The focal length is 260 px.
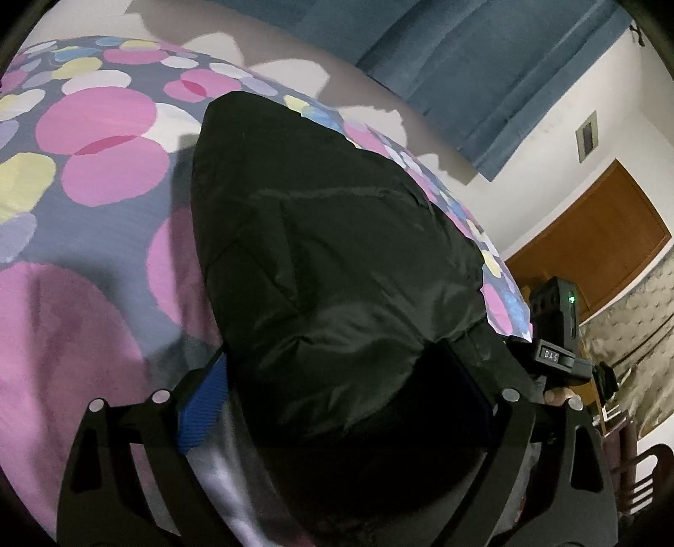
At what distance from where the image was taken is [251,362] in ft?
0.315

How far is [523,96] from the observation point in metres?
0.663

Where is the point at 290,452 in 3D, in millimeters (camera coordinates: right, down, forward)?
(-18, 67, 80)

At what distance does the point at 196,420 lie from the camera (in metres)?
0.067

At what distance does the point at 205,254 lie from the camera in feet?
0.401

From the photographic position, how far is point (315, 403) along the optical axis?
0.084 meters

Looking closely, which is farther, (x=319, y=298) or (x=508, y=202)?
(x=508, y=202)

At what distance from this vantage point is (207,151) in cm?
14.8

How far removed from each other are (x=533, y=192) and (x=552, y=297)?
1646 mm

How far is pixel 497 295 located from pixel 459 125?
0.634m

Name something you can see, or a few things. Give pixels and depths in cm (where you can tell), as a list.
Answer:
- brown wooden door [590, 236]
- black quilted puffer jacket [329, 236]: 12.1 cm

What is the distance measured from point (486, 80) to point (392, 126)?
417 mm

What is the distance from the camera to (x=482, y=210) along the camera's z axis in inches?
53.53

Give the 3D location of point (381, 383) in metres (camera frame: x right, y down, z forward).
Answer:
(0.017, 0.042, 0.093)

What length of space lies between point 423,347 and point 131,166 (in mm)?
252

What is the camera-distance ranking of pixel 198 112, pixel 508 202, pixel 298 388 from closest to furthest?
pixel 298 388
pixel 198 112
pixel 508 202

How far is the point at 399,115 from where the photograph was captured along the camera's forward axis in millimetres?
792

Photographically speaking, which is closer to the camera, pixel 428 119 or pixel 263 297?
pixel 263 297
